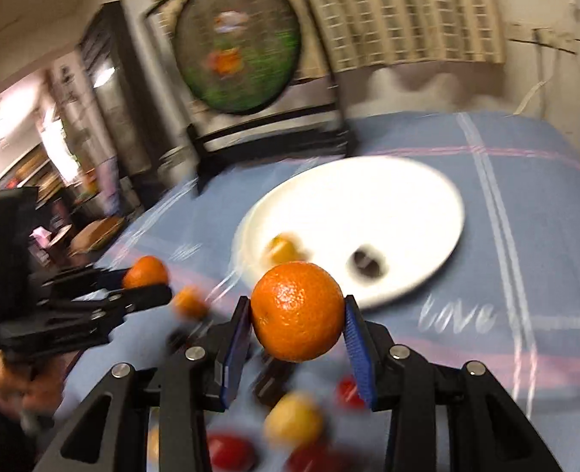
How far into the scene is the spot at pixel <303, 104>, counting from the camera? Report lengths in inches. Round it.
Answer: 42 inches
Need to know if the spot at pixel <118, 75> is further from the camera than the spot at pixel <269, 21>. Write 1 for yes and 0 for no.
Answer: 1
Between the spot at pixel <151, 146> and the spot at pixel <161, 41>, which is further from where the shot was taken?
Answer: The spot at pixel <151, 146>
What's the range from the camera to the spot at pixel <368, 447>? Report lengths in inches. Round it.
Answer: 5 inches
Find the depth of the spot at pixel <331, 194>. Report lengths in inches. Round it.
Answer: 14 inches
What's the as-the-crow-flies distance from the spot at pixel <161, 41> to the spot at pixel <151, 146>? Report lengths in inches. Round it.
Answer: 26 inches
